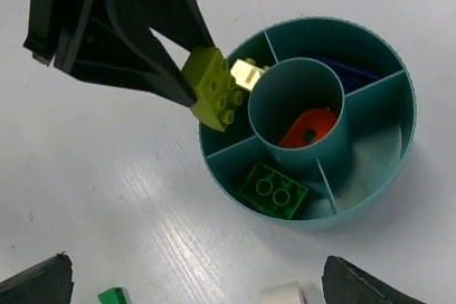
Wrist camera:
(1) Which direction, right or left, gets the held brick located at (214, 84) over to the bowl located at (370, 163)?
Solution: right
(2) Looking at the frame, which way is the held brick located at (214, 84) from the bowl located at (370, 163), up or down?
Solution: up
